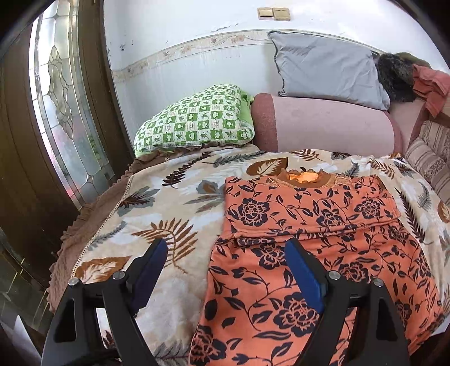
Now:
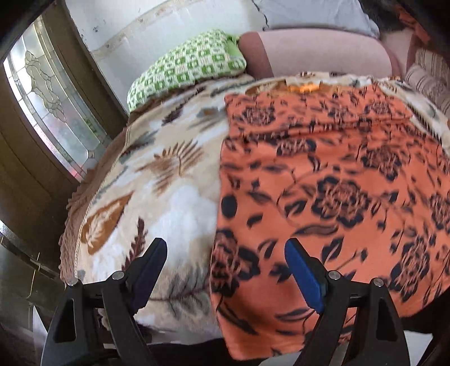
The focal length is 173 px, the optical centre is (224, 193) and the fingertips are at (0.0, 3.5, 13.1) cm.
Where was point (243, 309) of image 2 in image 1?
out of view
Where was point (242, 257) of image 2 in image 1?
[214, 347]
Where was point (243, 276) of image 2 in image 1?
[213, 357]
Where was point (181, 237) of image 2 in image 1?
[170, 319]
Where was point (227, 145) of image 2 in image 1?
[218, 249]
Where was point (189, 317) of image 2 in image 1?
out of view
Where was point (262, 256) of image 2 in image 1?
[229, 348]
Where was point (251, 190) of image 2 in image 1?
[230, 297]
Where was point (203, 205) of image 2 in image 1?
[191, 300]
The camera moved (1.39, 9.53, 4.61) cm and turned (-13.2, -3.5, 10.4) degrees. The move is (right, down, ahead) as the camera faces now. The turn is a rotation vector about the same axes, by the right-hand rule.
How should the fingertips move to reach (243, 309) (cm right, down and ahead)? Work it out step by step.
Same point in image 1: out of view, so can't triangulate
Estimated depth ≈ 13.5 cm
Right of the camera ≈ 1.8 cm
Down from the camera ≈ 10.8 cm
Offset = (right, down, depth) - fingertips = (1.8, 10.8, 13.5) - (0.0, 3.5, 13.1) = (1.8, 7.3, 0.4) cm
Would closing now pinch that exact spot? no
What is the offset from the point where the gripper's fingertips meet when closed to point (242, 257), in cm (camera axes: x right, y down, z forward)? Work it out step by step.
Same point in image 1: (214, 347)
Lens distortion: too large to triangulate
Estimated depth ≈ 15.4 cm
Right of the camera ≈ 1.7 cm
Down from the camera ≈ 5.9 cm
Offset = (right, down, depth) - fingertips = (1.7, 5.9, 15.4) - (0.0, 3.5, 13.1) = (1.7, 2.4, 2.3) cm
Would closing now pinch that exact spot? no
